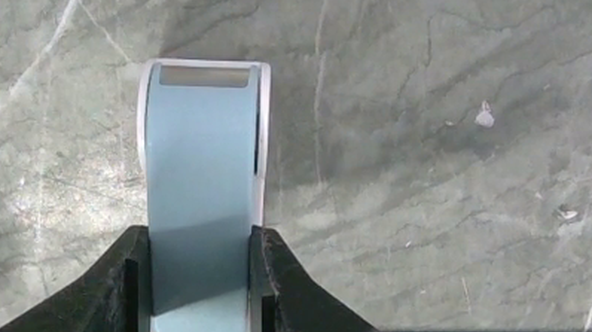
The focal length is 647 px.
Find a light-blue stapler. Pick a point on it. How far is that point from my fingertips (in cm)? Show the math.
Where the fingertips would meet: at (205, 244), depth ≈ 14.9 cm
Light-blue stapler: at (201, 152), depth ≈ 13.4 cm
Forward = object depth - fingertip depth = 13.4 - 14.9 = -1.5 cm
Right of the fingertips ≈ 0.0 cm
Down from the fingertips ≈ -2.1 cm
Distance = √(forward² + right² + down²) = √((-1.5)² + 0.0² + (-2.1)²) = 2.6 cm
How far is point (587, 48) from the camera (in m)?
0.147
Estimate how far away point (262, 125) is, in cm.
13.8
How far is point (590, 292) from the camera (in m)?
0.176
